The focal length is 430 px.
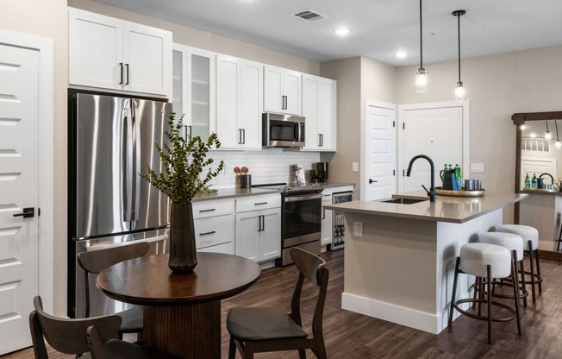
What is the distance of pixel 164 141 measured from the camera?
145 inches

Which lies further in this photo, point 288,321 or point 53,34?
point 53,34

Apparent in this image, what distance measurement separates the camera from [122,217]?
345cm

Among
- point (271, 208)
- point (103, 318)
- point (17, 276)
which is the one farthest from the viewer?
point (271, 208)

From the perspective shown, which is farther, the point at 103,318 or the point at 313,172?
the point at 313,172

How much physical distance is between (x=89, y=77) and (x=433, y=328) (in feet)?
10.7

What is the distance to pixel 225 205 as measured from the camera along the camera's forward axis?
14.8 feet

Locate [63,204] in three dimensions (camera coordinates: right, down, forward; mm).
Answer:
(-1588, 185, 3172)

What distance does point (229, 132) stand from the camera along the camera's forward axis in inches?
195

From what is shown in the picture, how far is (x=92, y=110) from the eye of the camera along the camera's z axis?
327cm

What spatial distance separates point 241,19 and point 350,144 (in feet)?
8.43

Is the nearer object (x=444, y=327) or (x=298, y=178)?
(x=444, y=327)

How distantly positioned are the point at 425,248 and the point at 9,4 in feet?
10.9

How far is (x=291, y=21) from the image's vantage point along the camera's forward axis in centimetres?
471

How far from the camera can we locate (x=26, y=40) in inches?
114

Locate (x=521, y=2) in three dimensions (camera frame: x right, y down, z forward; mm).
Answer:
(2281, -1677, 4117)

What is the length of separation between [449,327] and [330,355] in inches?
42.4

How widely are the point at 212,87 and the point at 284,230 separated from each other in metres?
1.83

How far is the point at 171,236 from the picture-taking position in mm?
2051

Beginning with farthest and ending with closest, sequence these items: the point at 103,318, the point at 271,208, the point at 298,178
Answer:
the point at 298,178
the point at 271,208
the point at 103,318

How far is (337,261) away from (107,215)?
3.01m

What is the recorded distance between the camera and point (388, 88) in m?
6.89

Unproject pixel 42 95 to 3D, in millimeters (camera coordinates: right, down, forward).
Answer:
(-1640, -578, 2992)
